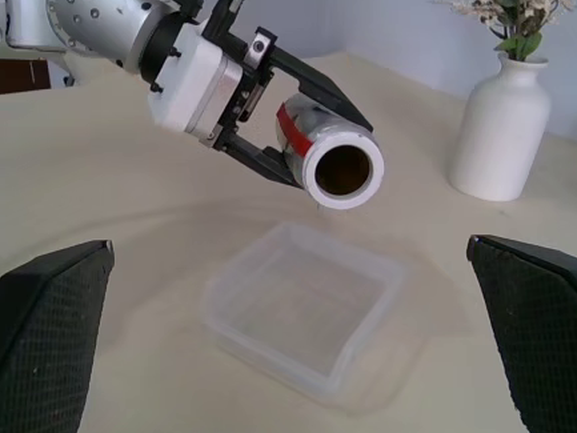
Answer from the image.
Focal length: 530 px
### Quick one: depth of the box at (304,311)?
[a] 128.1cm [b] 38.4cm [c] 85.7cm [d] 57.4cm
b

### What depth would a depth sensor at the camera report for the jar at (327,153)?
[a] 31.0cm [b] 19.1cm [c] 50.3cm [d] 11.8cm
a

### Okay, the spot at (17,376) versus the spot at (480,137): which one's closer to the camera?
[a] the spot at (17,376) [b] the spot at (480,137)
a

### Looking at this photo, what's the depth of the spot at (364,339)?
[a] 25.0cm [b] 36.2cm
b

